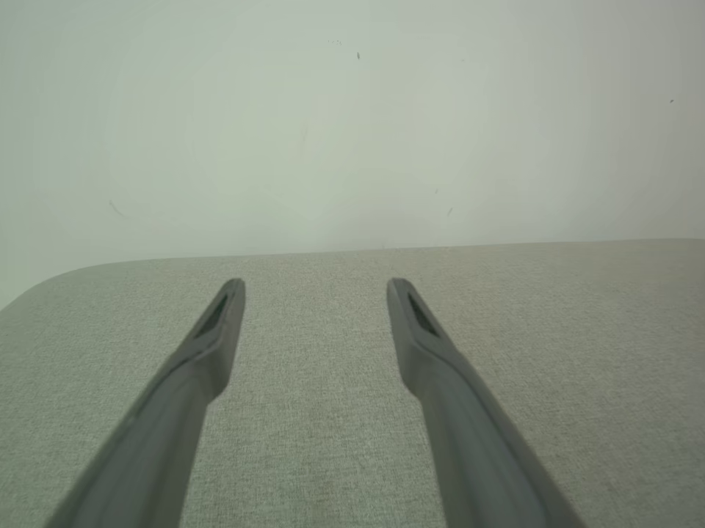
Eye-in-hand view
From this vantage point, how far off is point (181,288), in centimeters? about 36.0 centimeters
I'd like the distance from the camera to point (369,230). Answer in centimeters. about 61.5 centimeters
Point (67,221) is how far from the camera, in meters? about 0.519 meters
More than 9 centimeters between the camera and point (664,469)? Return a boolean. true
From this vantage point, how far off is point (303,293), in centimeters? about 35.5 centimeters
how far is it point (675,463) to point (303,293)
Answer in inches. about 11.3 inches
